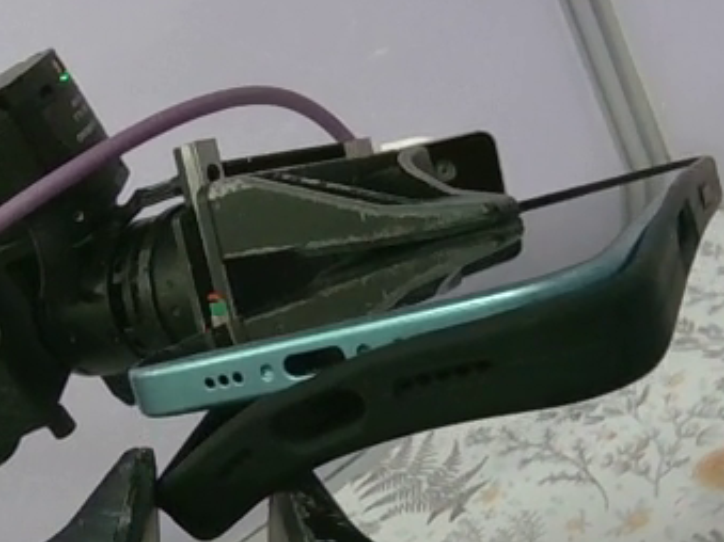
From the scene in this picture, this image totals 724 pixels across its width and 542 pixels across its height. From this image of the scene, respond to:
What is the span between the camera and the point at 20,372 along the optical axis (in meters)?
0.318

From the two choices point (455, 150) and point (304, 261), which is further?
point (455, 150)

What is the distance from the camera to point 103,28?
2.403 feet

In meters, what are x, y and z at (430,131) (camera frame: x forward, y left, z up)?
(0.881, -0.058, 0.126)

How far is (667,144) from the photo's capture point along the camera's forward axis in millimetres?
956

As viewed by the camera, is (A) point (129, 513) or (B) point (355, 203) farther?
(B) point (355, 203)

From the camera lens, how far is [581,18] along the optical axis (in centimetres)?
90.8

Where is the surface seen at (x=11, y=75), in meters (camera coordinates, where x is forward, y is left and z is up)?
(0.297, 0.116, 0.065)

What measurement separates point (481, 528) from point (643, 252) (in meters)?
0.595

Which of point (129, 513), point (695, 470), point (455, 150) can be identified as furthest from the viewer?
point (695, 470)

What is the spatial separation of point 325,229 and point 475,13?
0.687 metres

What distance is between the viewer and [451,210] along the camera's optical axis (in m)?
0.218

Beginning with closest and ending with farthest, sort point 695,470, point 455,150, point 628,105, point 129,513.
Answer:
1. point 129,513
2. point 455,150
3. point 695,470
4. point 628,105

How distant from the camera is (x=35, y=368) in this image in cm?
32.4

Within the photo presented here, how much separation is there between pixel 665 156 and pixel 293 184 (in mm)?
792

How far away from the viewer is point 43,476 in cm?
78.4

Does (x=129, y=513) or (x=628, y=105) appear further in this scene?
(x=628, y=105)

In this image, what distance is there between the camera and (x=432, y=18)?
857 mm

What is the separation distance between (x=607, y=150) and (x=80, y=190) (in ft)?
2.453

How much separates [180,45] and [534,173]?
0.372 metres

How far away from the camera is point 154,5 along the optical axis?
0.746 m

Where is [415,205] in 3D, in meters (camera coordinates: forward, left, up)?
(0.223, -0.011, 0.015)

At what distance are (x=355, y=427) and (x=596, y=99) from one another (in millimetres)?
876
